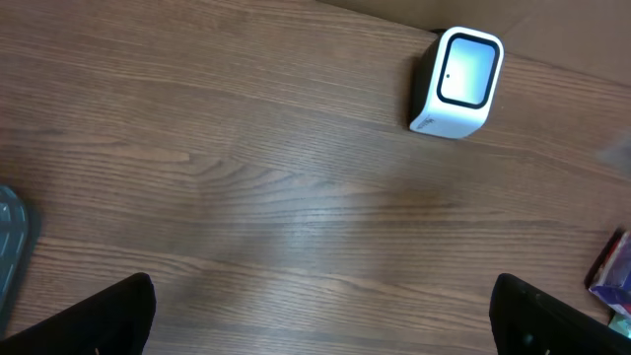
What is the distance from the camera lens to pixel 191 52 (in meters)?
0.416

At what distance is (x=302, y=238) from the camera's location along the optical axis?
16.10 inches

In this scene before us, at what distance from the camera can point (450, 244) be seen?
447mm

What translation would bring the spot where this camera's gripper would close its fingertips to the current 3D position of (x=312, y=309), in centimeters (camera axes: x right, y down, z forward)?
(-0.6, 12.9, 30.3)

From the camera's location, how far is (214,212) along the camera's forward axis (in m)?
0.393

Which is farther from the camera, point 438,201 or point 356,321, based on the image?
point 438,201

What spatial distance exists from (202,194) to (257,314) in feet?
0.524

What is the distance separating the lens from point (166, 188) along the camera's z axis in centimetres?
38.6

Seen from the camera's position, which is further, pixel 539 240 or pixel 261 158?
pixel 539 240

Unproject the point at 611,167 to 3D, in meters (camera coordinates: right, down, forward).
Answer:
(0.484, -0.019, 0.521)

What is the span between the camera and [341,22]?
463 millimetres

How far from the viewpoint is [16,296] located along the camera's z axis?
1.121 feet

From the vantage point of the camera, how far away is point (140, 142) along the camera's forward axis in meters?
0.388

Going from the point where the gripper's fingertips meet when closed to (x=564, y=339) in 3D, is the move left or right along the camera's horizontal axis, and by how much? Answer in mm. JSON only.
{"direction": "right", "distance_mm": 50}

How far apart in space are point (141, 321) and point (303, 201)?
1.076 ft

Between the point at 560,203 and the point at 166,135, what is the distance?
58.0 cm

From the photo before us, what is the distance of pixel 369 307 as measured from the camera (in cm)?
41.3

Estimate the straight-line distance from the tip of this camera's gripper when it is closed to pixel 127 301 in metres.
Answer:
0.050

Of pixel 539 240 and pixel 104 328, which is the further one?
pixel 539 240

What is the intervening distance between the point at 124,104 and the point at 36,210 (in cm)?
15.4

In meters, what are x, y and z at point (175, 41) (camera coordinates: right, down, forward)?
(-0.185, -0.178, 0.414)

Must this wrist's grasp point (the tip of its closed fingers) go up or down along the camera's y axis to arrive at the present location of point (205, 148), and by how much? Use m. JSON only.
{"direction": "up", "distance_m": 0.072}

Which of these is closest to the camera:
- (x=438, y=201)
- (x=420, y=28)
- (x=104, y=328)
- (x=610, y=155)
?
(x=104, y=328)

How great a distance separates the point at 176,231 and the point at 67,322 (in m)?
0.338

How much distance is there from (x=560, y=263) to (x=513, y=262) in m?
0.083

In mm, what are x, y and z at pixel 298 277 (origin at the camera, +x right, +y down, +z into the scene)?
(-25, 124, 401)

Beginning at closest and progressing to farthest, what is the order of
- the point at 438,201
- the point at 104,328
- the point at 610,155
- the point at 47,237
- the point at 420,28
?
the point at 104,328 < the point at 47,237 < the point at 438,201 < the point at 420,28 < the point at 610,155
